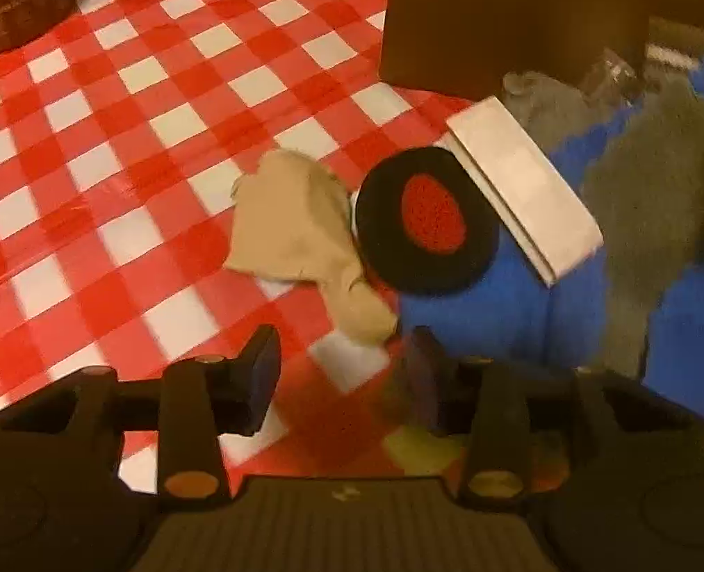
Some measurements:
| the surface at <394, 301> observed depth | 0.238 meters |
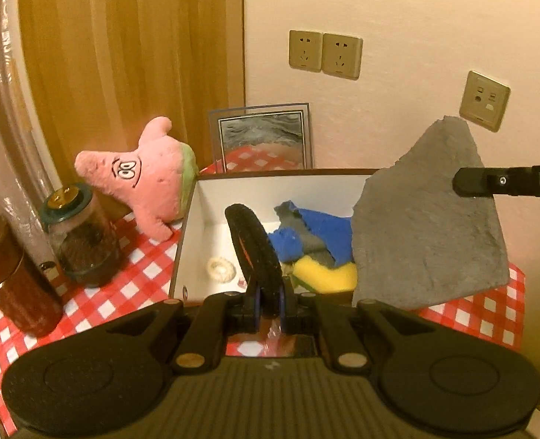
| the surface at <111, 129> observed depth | 0.436 meters |
